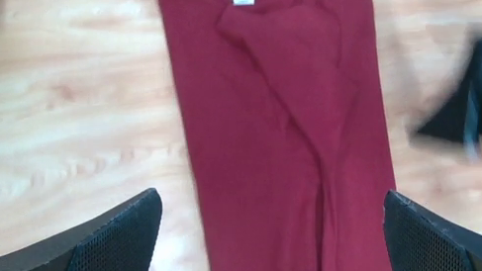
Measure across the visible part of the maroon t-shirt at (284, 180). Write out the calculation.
Actual span ≈ 23.3 cm
Opposite edges: (197, 191), (392, 167)
Apparent span = √((392 − 197)² + (191 − 167)²) = 196 px
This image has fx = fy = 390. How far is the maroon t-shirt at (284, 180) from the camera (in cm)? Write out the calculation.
Distance from the camera = focal length × actual span / apparent span = 390 × 23.3 / 196 = 46.4 cm
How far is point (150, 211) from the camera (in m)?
0.138
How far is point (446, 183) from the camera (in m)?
0.483
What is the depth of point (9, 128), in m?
0.389
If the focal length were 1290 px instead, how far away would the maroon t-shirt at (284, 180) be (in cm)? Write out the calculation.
Distance from the camera = focal length × actual span / apparent span = 1290 × 23.3 / 196 = 153.4 cm
